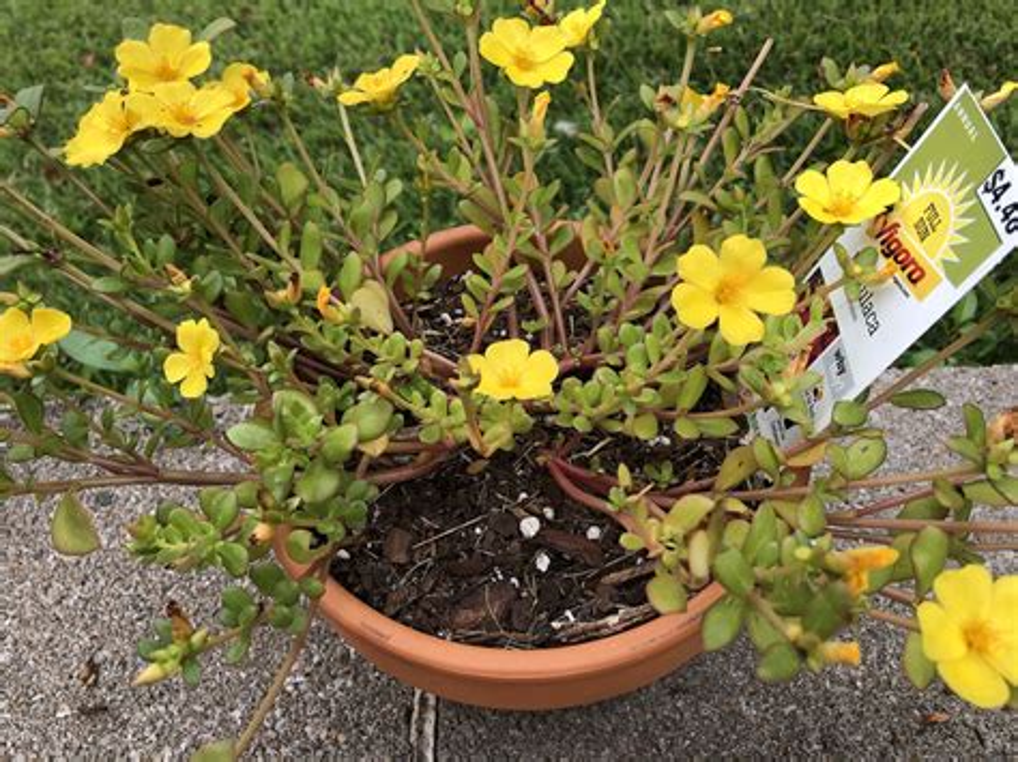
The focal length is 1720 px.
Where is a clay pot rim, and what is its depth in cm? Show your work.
Position in the image: (488, 655)
Endpoints: (385, 256), (570, 677)
Span in pixels = sqrt((570 - 385)**2 + (677 - 256)**2) = 460 px
Actual span ~ 15.4 cm
Depth = focal length * actual span / span in pixels = 1720 * 15.4 / 460 = 57.6 cm
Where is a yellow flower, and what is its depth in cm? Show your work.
Position in the image: (731, 288)
Endpoints: (677, 286), (793, 295)
Span in pixels = sqrt((793 - 677)**2 + (295 - 286)**2) = 116 px
Actual span ~ 3.7 cm
Depth = focal length * actual span / span in pixels = 1720 * 3.7 / 116 = 54.9 cm
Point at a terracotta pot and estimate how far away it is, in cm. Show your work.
Position in the image: (507, 664)
Endpoints: (404, 247), (568, 702)
Span in pixels = sqrt((568 - 404)**2 + (702 - 247)**2) = 484 px
Actual span ~ 16.3 cm
Depth = focal length * actual span / span in pixels = 1720 * 16.3 / 484 = 57.9 cm
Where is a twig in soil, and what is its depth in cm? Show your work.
Position in the image: (608, 623)
Endpoints: (559, 638), (656, 612)
Span in pixels = sqrt((656 - 559)**2 + (638 - 612)**2) = 100 px
Actual span ~ 3.5 cm
Depth = focal length * actual span / span in pixels = 1720 * 3.5 / 100 = 60.2 cm
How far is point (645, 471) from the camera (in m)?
0.631
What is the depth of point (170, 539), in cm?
53.5
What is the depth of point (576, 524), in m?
0.634
